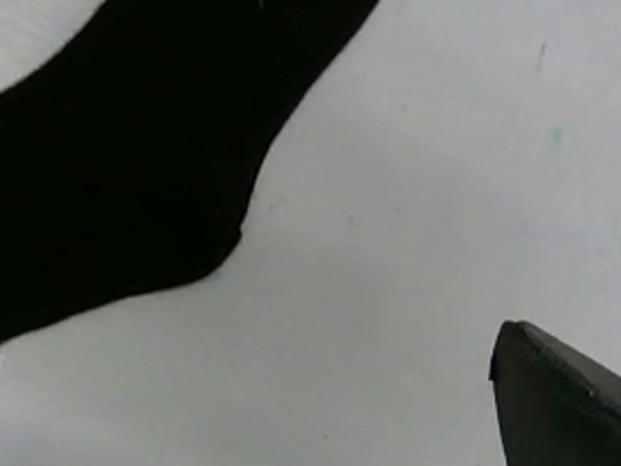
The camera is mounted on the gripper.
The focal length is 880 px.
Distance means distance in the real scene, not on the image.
The spot at pixel column 147, row 282 and the spot at pixel column 406, row 23 sit about 5.7 in from each other.
Given the spot at pixel column 538, row 138 and the spot at pixel column 147, row 282, the farther one from the lens is the spot at pixel column 538, row 138.
In camera coordinates, the spot at pixel column 406, row 23 has a depth of 13.9 in.
The spot at pixel column 295, row 307 has a depth from the camera of 12.9 in.
From where the picture was taken, the spot at pixel column 469, row 228 is about 13.9 in away.
The spot at pixel column 415, row 154 lies at roughly 13.7 in from the camera.
The camera is separated from the spot at pixel column 183, row 392 by 12.3 in.
